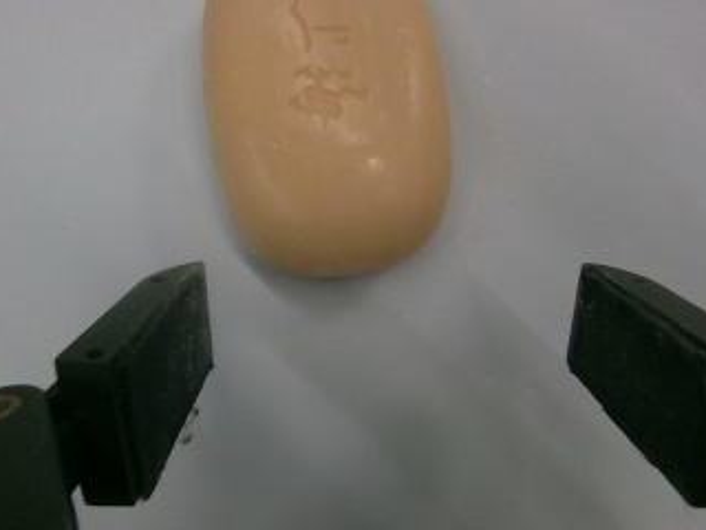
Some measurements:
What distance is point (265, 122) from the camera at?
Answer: approximately 4.1 in
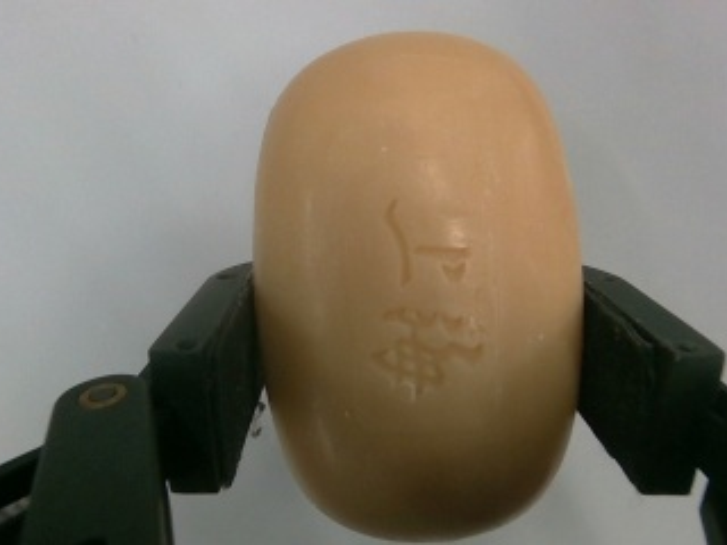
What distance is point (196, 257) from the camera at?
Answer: approximately 5.6 in
